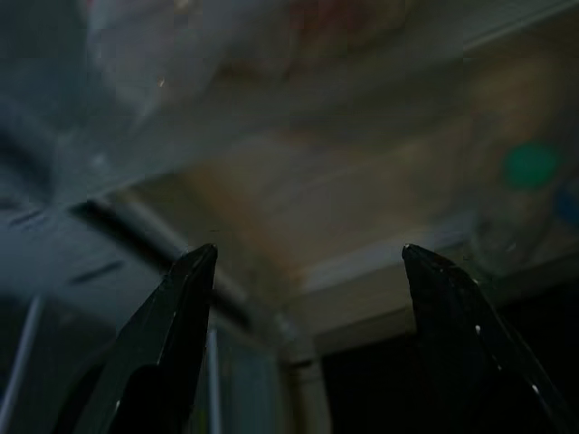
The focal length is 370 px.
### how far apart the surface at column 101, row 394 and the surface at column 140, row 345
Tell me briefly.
Best guess: 1.0 cm.

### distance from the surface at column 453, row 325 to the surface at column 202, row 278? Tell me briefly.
About 6.1 cm apart.

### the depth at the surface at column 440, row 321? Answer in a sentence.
The depth is 8.5 cm.

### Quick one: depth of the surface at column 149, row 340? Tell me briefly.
Around 6.9 cm.

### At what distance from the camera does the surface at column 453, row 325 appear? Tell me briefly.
Depth: 7.9 cm.

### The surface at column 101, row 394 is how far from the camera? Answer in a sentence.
The camera is 6.2 cm from the surface at column 101, row 394.

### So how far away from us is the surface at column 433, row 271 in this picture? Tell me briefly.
Looks like 9.1 cm.

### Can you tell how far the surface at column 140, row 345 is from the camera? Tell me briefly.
Somewhere near 6.8 cm.

